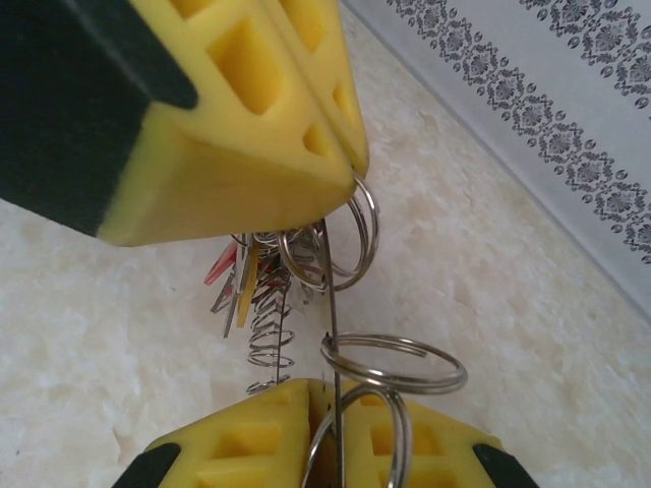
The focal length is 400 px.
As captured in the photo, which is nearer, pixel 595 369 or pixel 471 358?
pixel 471 358

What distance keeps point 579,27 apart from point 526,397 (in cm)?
48.3

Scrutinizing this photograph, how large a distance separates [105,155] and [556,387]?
20.88 inches

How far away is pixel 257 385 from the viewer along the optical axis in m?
0.348

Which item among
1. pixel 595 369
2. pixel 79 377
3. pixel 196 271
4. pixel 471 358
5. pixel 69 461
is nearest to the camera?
pixel 69 461

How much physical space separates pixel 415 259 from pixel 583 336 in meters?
0.248

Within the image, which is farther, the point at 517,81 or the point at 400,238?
the point at 517,81

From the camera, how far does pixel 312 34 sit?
0.066m

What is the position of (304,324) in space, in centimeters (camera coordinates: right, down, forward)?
(-2.1, 7.5, 39.1)

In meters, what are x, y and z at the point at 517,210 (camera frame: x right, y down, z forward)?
(0.287, -0.056, 0.597)

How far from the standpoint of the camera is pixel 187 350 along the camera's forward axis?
34.3cm

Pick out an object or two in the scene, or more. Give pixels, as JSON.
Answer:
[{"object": "keyring", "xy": [348, 368]}]

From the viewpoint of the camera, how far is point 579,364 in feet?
1.591

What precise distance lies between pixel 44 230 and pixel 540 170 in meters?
0.665

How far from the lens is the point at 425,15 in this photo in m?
0.676

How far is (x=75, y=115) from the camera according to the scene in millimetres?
42

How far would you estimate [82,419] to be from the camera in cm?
29.3

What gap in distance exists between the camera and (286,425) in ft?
0.230
